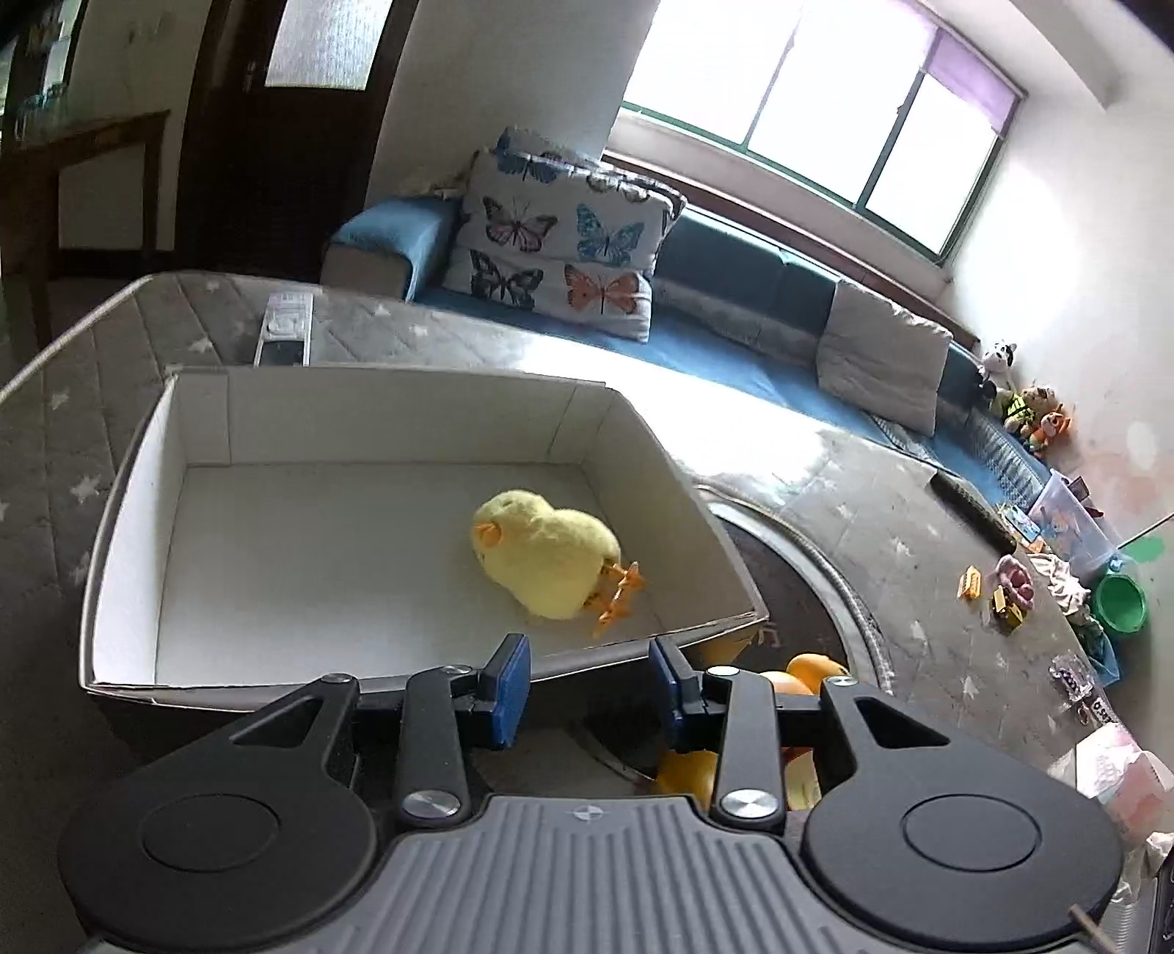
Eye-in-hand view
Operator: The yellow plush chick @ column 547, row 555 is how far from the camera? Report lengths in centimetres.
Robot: I'd estimate 25.3 cm.
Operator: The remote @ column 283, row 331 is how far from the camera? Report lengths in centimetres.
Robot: I'd estimate 38.4 cm.
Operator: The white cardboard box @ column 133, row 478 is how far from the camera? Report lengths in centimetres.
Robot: I'd estimate 16.9 cm.
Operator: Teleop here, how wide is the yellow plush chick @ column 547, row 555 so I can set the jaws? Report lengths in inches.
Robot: About 2.1 in.
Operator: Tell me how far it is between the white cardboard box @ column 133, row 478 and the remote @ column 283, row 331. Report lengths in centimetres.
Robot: Estimated: 26.2 cm.
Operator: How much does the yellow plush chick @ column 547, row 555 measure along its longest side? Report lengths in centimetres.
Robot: Best guess, 8.3 cm.
